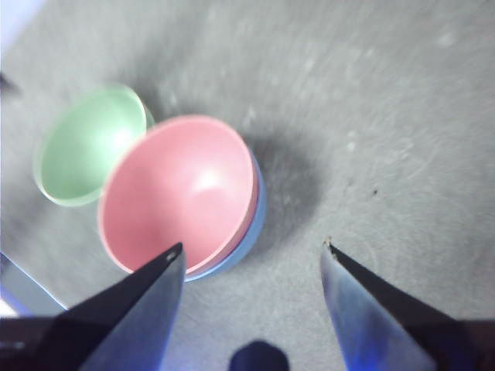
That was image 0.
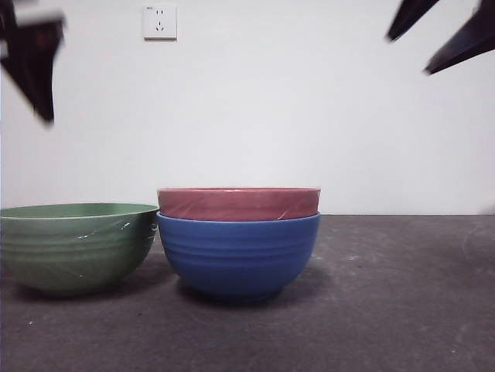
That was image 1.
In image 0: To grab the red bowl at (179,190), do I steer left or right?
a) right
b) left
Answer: b
